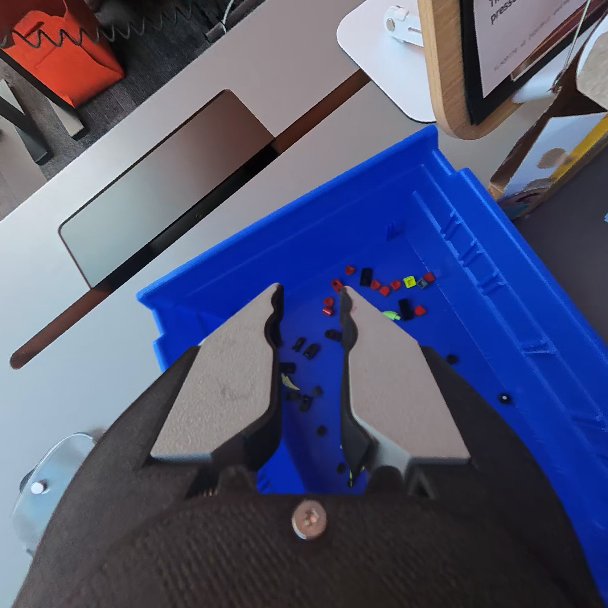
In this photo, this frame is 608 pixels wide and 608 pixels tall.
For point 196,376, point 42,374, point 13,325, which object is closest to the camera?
point 196,376

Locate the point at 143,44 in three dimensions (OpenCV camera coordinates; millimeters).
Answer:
(-734, -1198, 1430)

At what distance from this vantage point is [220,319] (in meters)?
0.263

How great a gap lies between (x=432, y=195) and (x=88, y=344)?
35.2cm

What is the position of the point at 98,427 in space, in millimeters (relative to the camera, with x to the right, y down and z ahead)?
(-201, 122, 291)

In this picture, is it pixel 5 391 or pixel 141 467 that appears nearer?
pixel 141 467

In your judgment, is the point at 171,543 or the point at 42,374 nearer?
the point at 171,543

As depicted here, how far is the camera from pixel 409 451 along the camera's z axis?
0.062m

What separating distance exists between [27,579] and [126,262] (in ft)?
1.076

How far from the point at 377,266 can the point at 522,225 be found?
13.0 cm

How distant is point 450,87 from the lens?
0.596 ft

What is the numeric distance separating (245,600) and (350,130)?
1.133 ft

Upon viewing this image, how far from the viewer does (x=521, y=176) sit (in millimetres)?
163

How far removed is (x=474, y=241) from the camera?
18.0cm

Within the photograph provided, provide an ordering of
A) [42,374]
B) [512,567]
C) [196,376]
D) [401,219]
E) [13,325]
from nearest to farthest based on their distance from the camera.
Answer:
[512,567] → [196,376] → [401,219] → [42,374] → [13,325]

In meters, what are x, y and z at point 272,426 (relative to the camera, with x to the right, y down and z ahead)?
(-0.008, 0.031, 0.073)

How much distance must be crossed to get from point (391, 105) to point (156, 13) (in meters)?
1.811

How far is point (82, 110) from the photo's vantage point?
1431 millimetres

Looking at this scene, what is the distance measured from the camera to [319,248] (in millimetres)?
236

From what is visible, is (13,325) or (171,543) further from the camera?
(13,325)

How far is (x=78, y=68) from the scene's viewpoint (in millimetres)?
1287

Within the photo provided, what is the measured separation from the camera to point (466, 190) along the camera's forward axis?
168 millimetres

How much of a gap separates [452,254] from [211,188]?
0.822ft
